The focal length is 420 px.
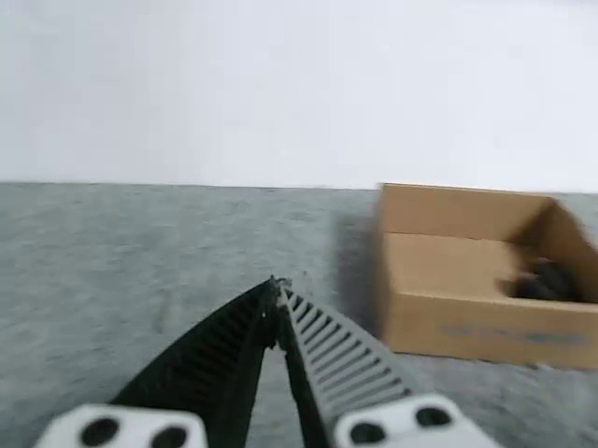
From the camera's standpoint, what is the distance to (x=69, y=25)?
39.6 cm

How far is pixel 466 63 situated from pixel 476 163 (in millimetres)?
111

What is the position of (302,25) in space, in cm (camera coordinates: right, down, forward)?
(0.3, -18.5, 39.4)

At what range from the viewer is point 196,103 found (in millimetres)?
432

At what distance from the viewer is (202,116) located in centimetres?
43.9

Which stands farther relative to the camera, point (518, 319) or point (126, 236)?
point (126, 236)

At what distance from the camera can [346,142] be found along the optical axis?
17.83 inches

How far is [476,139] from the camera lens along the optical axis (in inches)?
17.76

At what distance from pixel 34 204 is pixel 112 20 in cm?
19.6

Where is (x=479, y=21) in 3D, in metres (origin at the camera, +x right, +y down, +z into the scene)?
(0.166, -0.187, 0.390)

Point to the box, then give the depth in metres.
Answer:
(467,281), 0.337 metres

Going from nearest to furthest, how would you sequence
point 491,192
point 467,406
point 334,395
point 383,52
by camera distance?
1. point 334,395
2. point 467,406
3. point 491,192
4. point 383,52

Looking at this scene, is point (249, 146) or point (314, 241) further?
point (249, 146)

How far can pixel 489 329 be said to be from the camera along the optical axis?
0.254 metres

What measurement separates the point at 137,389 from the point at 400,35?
39.8 centimetres

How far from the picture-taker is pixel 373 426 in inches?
2.98

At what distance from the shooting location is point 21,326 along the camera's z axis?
0.283m

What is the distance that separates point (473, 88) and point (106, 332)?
15.47 inches
